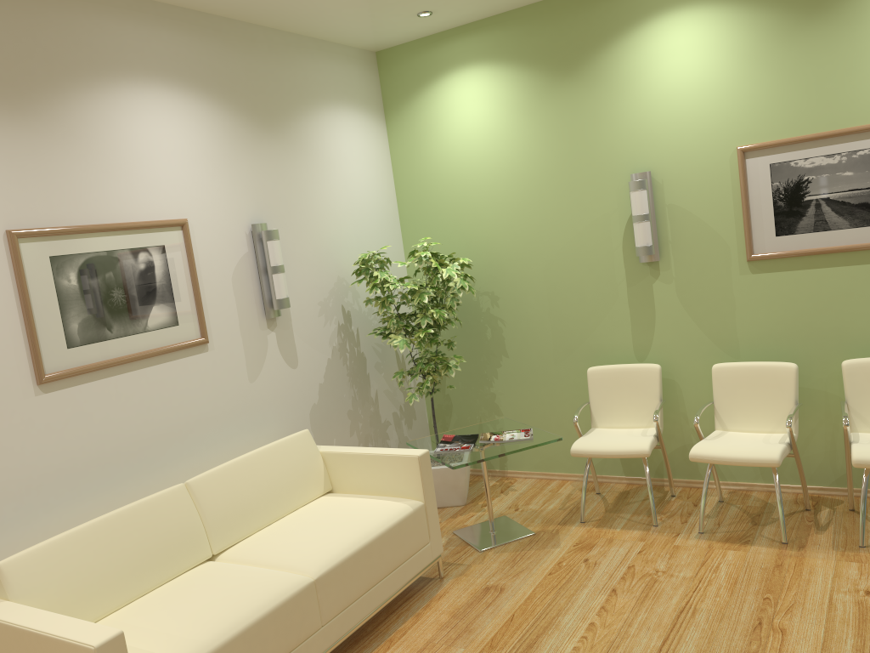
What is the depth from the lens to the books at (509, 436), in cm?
465.1
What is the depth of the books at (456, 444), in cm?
464.1
